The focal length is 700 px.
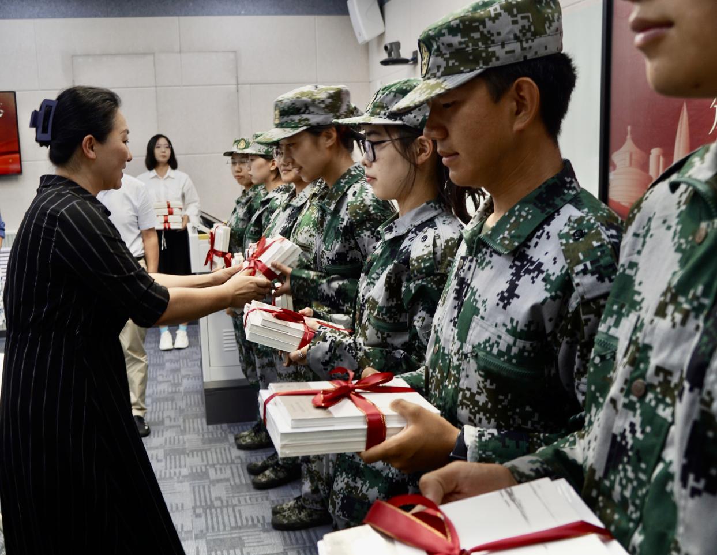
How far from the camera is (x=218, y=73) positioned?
23.4ft

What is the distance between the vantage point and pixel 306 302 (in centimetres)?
294

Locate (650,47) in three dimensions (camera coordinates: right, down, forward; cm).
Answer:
(27, -21, 65)

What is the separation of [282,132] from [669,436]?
7.30 feet

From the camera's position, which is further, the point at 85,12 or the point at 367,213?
the point at 85,12

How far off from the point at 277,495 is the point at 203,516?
0.39 m

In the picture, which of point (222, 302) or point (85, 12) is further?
point (85, 12)

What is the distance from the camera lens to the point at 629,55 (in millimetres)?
2303

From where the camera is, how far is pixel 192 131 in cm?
715

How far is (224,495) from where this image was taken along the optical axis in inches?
132

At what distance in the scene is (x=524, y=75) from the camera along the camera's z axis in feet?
3.85

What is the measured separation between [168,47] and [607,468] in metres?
7.11

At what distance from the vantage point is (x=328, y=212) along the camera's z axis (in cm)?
253

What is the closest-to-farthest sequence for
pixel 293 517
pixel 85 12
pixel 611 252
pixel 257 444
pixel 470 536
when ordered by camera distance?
1. pixel 470 536
2. pixel 611 252
3. pixel 293 517
4. pixel 257 444
5. pixel 85 12

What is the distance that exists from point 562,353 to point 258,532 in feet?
7.37

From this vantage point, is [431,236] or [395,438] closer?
[395,438]

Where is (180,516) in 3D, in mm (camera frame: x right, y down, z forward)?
(-792, 1062, 3100)

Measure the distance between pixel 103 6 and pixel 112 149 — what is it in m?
5.76

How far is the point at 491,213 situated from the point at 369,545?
779 millimetres

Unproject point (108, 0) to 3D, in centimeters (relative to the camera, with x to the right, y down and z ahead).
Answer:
(-247, -273, 689)

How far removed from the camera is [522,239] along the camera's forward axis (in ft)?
3.70

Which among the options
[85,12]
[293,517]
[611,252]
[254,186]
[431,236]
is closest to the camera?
[611,252]

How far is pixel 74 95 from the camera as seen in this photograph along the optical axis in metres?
1.92
